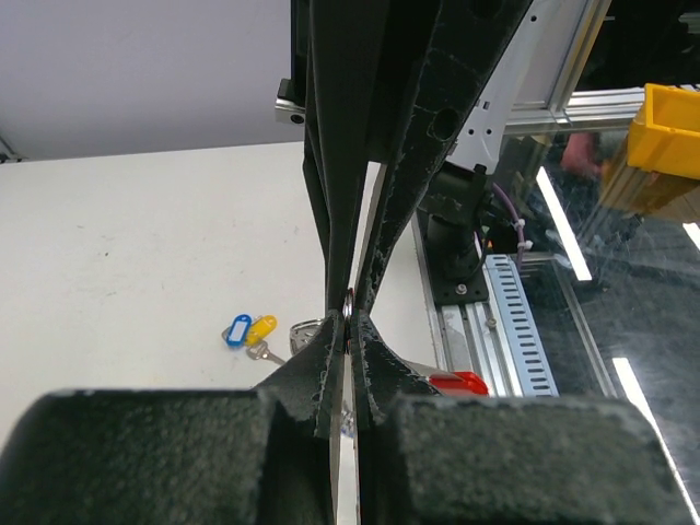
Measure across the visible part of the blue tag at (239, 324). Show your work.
Physical size ≈ 4.4 cm
Opposite edges: (231, 346), (245, 313)
Apparent size = √((245 − 231)² + (346 − 313)²) = 36 px
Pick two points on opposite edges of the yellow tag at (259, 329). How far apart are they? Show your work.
Physical size ≈ 4.9 cm
Opposite edges: (245, 344), (273, 316)
Apparent size = √((273 − 245)² + (344 − 316)²) = 40 px
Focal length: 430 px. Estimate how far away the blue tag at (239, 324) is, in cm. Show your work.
Distance = focal length × physical size ÷ apparent size = 430 × 4.4 ÷ 36 = 52.6 cm
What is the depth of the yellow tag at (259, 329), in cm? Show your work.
Distance = focal length × physical size ÷ apparent size = 430 × 4.9 ÷ 40 = 52.7 cm
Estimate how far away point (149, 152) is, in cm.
74.1
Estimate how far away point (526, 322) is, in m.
0.523
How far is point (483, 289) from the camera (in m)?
0.547
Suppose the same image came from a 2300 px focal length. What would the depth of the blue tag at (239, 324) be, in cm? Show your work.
Distance = focal length × physical size ÷ apparent size = 2300 × 4.4 ÷ 36 = 281.1 cm
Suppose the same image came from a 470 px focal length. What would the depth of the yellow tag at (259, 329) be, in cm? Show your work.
Distance = focal length × physical size ÷ apparent size = 470 × 4.9 ÷ 40 = 57.6 cm
